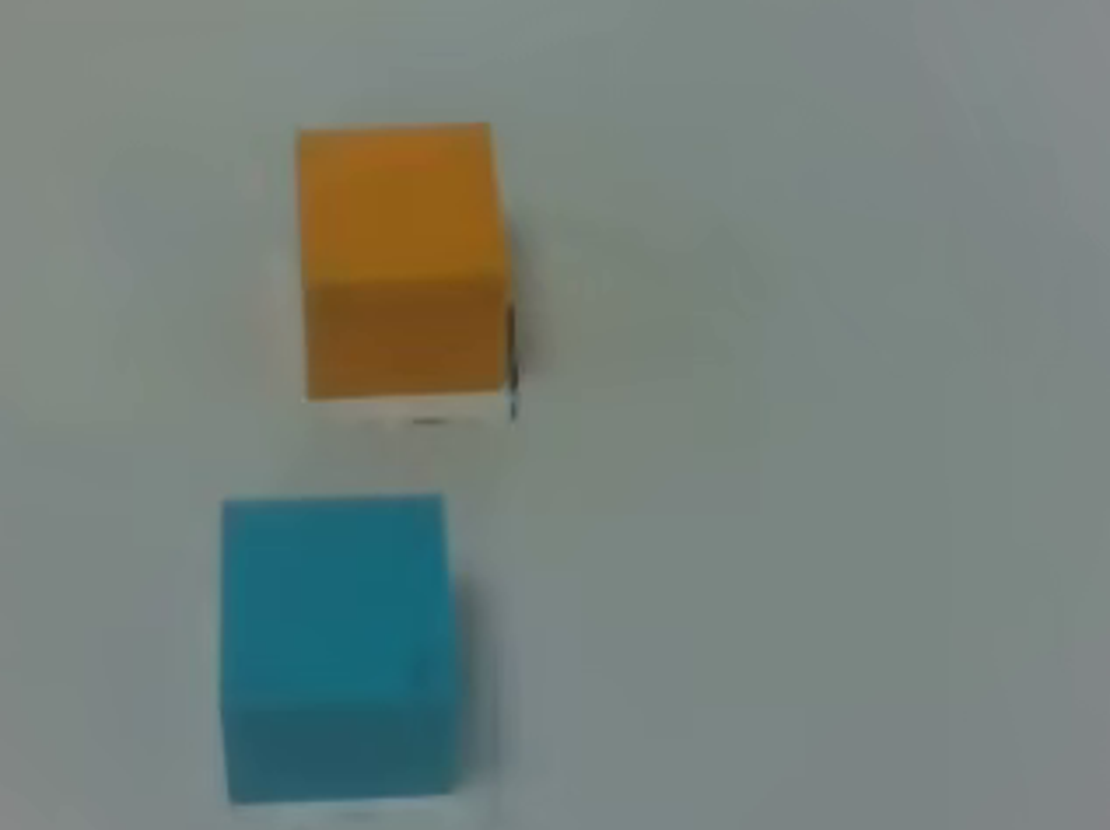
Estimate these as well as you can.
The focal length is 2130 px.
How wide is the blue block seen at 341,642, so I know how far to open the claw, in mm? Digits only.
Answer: 40
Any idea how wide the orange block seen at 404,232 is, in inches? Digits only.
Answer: 1.6
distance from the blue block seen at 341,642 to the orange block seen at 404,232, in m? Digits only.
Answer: 0.090
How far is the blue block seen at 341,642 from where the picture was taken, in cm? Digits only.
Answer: 36.4
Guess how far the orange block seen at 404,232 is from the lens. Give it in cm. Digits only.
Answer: 41.7
